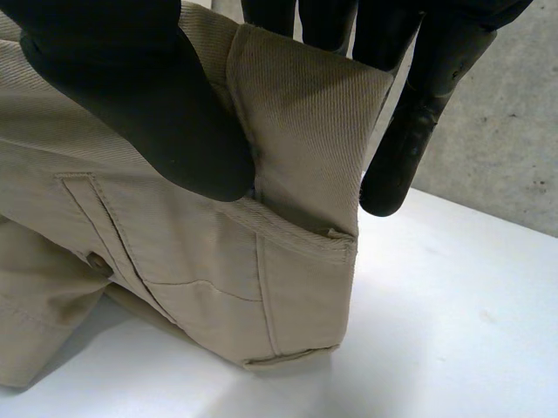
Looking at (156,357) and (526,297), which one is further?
(526,297)

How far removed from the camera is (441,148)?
2.048 ft

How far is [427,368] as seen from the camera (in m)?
0.258

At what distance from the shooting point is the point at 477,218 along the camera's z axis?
56.6cm

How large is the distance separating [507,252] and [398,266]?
0.198m

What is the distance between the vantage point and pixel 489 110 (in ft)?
1.857

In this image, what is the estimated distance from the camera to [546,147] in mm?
534

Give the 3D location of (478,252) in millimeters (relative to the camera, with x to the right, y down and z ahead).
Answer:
(260, 60, 439)

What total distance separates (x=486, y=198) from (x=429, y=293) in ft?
1.164

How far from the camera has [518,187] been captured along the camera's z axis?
0.569m

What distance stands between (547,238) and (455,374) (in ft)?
1.337

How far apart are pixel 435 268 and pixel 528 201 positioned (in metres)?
0.311

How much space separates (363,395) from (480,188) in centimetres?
50.3

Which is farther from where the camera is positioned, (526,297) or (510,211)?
(510,211)

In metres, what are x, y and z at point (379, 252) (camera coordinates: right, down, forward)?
(0.120, 0.054, 0.396)

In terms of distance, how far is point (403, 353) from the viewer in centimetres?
26.8

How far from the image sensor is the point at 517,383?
0.256 metres

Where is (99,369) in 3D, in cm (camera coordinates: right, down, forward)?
(-11.6, 10.8, 22.5)

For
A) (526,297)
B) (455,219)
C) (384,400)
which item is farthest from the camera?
(455,219)

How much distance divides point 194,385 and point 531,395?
0.790 ft

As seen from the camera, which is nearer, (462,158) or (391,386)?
(391,386)

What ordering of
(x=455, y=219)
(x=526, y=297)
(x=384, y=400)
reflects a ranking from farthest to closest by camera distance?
1. (x=455, y=219)
2. (x=526, y=297)
3. (x=384, y=400)

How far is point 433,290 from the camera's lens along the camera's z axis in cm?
34.5
